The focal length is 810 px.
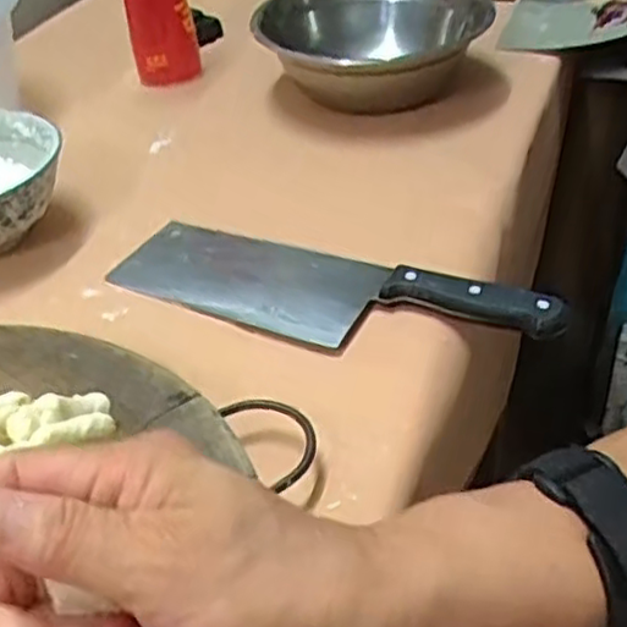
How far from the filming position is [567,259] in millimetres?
1147

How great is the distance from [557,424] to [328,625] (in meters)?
0.957

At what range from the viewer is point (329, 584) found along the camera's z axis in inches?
8.29

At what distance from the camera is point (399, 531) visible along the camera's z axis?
23.6cm

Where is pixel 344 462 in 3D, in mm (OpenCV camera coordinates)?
(16, 77, 414)

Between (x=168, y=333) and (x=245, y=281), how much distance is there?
0.197 feet

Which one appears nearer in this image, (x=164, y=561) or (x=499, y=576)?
(x=164, y=561)

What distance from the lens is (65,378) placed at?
0.420m

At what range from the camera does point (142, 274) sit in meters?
0.546

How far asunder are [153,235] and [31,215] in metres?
0.084

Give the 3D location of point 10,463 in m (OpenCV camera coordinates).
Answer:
(-0.083, 0.041, 0.223)

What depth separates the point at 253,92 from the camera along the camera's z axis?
0.720 meters

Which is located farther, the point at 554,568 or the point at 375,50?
the point at 375,50

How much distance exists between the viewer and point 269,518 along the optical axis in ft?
0.706

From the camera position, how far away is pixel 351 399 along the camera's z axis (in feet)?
1.462

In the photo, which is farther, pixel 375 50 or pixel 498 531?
pixel 375 50

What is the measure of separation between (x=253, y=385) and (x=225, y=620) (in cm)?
27.0

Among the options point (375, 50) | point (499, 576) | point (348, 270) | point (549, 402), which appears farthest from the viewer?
point (549, 402)

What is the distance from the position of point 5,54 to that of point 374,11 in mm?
348

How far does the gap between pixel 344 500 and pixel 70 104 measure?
50.7 centimetres

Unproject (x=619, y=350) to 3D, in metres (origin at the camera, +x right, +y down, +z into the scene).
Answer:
(0.383, 0.046, 1.007)

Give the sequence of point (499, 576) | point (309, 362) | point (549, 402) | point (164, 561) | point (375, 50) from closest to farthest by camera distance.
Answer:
point (164, 561) < point (499, 576) < point (309, 362) < point (375, 50) < point (549, 402)

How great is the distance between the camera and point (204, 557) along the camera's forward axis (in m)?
0.203
